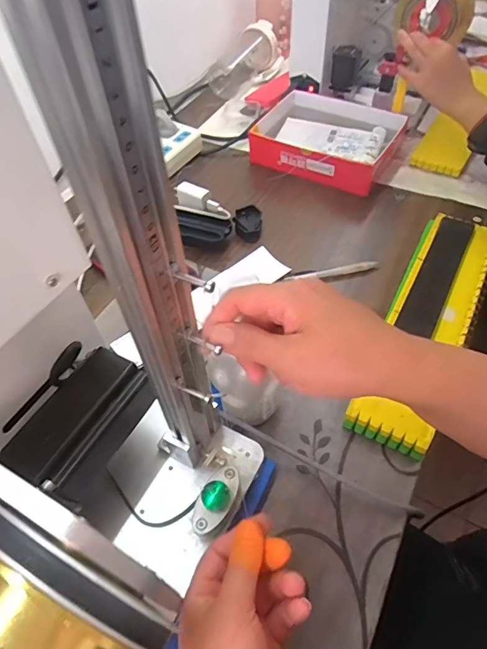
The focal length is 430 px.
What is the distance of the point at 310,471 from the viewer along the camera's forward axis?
0.41 m

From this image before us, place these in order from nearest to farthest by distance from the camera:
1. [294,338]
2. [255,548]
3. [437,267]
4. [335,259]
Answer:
[294,338] < [255,548] < [437,267] < [335,259]

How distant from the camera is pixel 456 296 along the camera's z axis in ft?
1.60

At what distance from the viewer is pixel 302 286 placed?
266 mm

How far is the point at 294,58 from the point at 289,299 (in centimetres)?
66.7

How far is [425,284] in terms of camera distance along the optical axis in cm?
50.0

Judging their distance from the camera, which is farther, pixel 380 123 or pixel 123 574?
pixel 380 123

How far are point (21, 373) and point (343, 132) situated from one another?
2.006ft

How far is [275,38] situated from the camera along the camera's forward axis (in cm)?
88.9

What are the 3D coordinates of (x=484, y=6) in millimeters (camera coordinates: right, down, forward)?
(575, -760, 1029)

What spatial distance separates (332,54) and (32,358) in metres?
0.69

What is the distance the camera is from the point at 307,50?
73.1cm

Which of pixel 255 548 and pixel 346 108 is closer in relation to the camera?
pixel 255 548

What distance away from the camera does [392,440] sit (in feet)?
1.35

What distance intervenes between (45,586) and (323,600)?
9.93 inches

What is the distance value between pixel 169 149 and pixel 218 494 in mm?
549

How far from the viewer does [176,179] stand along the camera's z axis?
0.72 metres

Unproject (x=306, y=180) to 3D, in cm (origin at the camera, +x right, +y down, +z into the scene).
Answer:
(9.9, -22.6, 67.7)

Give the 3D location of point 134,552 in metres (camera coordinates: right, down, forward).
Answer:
(-0.088, 0.185, 0.349)

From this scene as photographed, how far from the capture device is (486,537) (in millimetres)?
432

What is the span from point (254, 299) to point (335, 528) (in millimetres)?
231

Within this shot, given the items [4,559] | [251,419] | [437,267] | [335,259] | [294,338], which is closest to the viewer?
[4,559]

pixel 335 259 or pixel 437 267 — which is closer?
pixel 437 267
